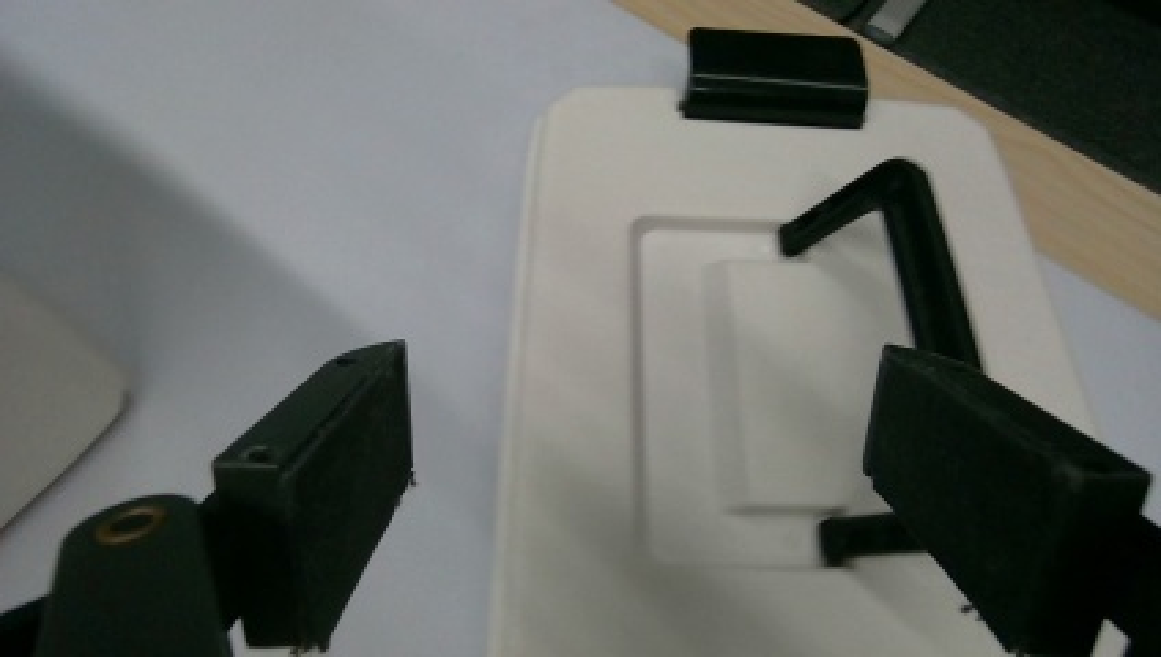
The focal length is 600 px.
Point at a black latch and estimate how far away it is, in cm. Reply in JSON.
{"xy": [776, 75], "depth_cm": 21.7}
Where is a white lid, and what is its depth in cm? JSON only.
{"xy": [765, 370], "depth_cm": 19.6}
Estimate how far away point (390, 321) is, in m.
0.211
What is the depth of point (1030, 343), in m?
0.202
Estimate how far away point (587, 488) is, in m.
0.175
